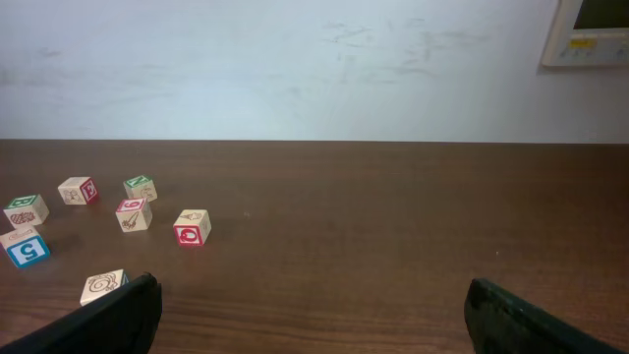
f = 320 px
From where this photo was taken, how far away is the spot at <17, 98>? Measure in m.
0.642 metres
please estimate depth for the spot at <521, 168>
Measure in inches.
20.4 inches
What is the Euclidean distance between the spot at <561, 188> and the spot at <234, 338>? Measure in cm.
48.9 centimetres
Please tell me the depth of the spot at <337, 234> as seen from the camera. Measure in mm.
383 millimetres
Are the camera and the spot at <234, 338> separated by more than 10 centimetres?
Yes
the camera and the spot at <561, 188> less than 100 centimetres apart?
Yes
